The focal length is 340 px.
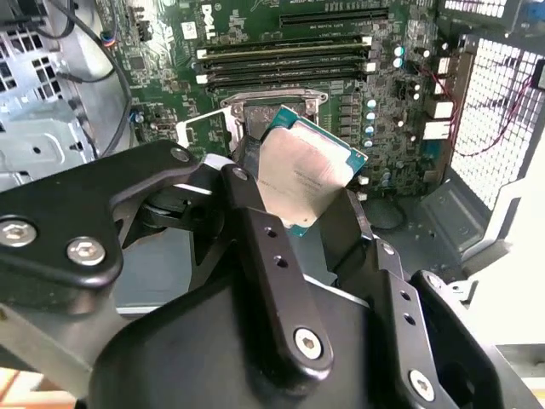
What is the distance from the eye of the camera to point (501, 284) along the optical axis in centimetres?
24.8

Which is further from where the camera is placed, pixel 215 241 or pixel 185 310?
pixel 215 241

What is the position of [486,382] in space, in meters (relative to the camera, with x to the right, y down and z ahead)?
(0.053, 0.044, 0.082)

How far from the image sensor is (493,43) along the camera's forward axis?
0.791 ft

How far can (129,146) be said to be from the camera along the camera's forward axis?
36.7cm

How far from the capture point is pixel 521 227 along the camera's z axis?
0.235 m

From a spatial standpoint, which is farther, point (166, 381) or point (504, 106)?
point (504, 106)

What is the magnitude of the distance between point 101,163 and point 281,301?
0.057 metres

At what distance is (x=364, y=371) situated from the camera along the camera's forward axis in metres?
0.071

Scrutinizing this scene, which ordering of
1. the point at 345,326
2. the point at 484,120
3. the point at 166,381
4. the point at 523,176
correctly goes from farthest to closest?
1. the point at 484,120
2. the point at 523,176
3. the point at 345,326
4. the point at 166,381

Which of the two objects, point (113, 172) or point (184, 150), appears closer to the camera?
point (113, 172)

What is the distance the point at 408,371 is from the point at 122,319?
0.058 m

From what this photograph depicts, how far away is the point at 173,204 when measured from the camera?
0.102 metres

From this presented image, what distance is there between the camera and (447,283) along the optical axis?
9.94 inches

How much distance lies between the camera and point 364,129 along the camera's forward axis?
0.332 meters

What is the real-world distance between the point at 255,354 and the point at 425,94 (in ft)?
1.043

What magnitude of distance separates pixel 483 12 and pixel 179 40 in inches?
9.17

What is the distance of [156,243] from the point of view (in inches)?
13.74

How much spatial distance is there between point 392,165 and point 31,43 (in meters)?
0.359

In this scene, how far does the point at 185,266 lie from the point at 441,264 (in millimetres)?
224

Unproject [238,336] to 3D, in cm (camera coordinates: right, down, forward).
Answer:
(-0.6, 2.6, 6.5)

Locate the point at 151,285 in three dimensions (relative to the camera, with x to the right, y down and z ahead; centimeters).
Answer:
(-10.3, 7.1, 29.0)

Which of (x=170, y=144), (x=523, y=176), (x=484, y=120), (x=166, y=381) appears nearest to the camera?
(x=166, y=381)
